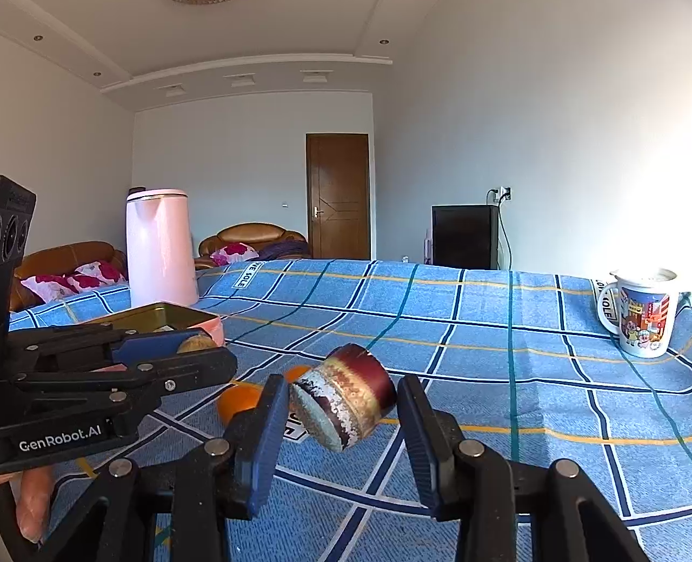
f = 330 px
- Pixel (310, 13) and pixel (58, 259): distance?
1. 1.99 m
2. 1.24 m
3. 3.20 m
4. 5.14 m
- 3.
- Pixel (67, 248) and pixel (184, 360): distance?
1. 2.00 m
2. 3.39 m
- 2.
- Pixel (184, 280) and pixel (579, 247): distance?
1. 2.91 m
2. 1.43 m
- 2.
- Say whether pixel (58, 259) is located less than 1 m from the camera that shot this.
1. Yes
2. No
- 2.
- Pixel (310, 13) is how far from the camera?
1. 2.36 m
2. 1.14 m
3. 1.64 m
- 1.
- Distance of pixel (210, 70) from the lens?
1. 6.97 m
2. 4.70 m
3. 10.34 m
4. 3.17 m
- 4.
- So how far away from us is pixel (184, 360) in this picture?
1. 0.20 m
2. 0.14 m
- 2.
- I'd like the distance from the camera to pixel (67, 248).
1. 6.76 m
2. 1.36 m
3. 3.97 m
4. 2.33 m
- 4.
